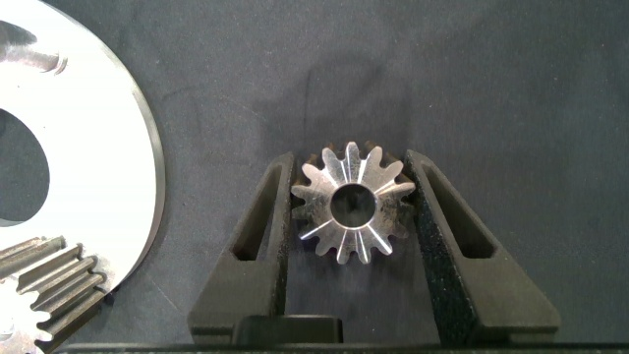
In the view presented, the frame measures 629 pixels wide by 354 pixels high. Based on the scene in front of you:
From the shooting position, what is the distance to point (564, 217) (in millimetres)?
127

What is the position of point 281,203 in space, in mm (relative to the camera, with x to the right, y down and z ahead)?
(-11, 7, 92)

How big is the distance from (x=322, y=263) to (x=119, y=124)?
0.099 metres

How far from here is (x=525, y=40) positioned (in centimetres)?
11.4

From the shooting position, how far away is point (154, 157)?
126 mm

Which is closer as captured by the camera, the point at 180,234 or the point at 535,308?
the point at 535,308

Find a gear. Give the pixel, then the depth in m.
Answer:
[350, 201], 0.114 m

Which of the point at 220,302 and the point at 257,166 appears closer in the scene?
the point at 220,302

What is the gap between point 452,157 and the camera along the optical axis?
4.90 inches

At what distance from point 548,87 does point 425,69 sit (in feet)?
0.151

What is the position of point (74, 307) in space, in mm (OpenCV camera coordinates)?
(-94, 50, 122)

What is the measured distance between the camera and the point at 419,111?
122 mm

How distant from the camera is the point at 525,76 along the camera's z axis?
117mm

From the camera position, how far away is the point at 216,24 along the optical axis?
0.120m

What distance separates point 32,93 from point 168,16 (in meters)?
0.060

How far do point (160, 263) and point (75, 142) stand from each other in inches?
2.39

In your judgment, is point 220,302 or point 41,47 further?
point 41,47

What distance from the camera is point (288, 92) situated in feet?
0.405
